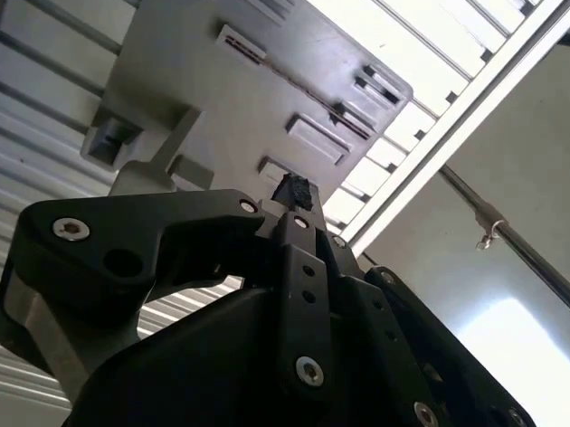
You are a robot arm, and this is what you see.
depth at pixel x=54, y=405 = 0.512 meters.
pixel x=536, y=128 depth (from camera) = 1.154 meters.
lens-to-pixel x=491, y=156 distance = 1.200 meters.
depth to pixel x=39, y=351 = 0.073 meters.
